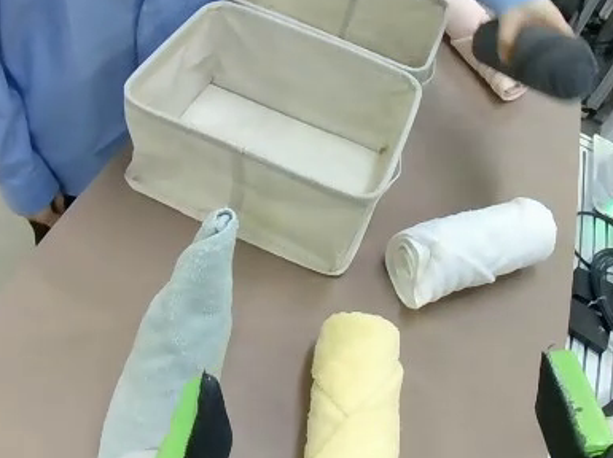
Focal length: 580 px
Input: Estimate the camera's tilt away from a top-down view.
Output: 38°
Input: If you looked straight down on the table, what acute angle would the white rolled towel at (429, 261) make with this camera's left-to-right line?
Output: 21°
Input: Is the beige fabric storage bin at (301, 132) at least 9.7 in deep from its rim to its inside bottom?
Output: No
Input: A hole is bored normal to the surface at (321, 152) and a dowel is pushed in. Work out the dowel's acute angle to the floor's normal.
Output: 2°
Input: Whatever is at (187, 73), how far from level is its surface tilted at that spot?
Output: 85°
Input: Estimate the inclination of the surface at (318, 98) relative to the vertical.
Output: 0°
